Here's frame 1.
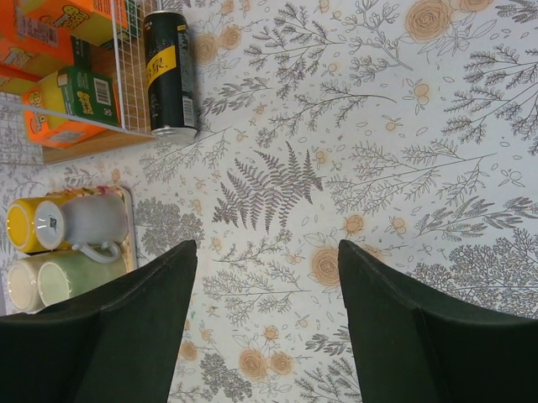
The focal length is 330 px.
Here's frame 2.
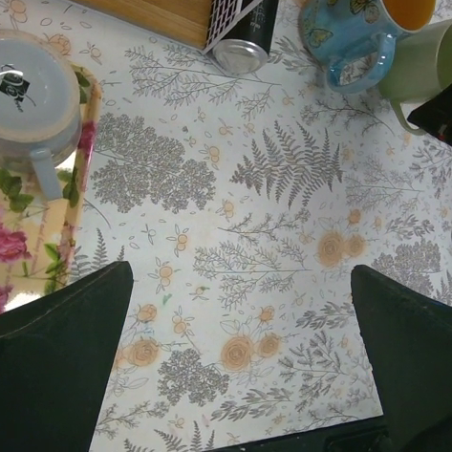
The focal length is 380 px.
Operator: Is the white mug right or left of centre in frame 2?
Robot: left
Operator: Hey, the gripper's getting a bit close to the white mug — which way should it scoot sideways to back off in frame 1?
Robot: right
